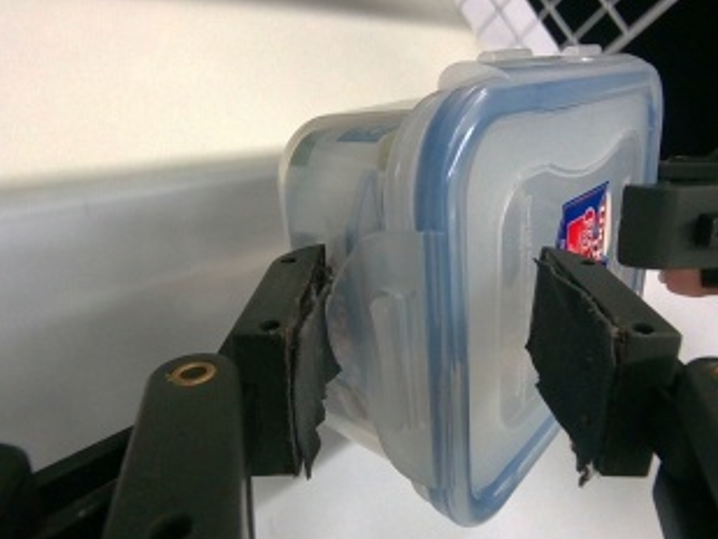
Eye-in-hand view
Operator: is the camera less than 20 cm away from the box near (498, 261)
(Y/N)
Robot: Y.
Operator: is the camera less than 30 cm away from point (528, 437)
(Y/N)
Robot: Y.
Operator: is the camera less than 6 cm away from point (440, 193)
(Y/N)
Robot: N.
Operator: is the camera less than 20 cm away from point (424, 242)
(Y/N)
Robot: Y.
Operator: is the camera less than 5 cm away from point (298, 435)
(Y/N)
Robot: N.
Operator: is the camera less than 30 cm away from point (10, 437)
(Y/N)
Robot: Y.
